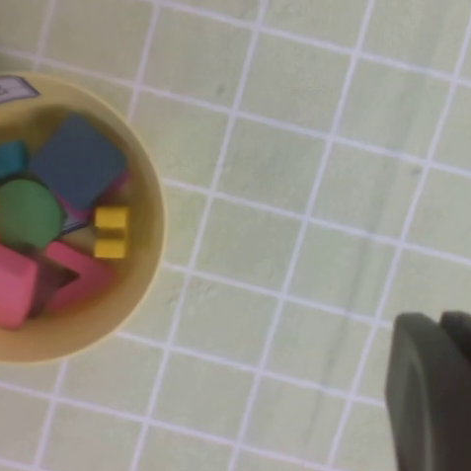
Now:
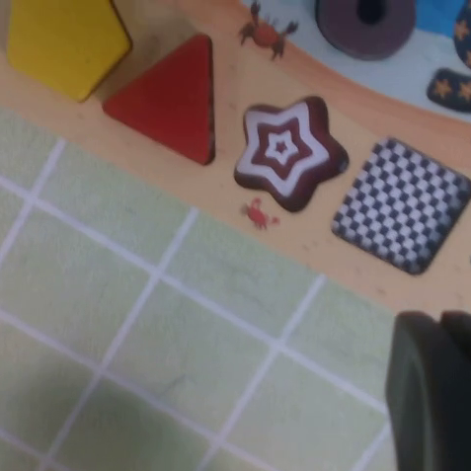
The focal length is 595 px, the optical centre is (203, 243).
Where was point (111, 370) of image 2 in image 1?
out of view
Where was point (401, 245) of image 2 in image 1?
out of view
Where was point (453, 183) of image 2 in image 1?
out of view
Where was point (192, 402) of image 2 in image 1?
[23, 51]
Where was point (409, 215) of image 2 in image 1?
out of view
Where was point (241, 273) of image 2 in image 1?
out of view
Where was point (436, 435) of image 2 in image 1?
on the gripper
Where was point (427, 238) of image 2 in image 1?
out of view
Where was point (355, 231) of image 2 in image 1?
out of view
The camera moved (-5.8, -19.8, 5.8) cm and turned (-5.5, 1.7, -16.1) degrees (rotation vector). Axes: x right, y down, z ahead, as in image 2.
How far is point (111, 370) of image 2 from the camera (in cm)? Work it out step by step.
Same point in image 1: out of view, so can't triangulate
Estimated depth ≈ 21.5 cm
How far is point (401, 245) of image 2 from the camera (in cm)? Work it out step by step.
Same point in image 1: out of view, so can't triangulate
Estimated depth ≈ 19.9 cm
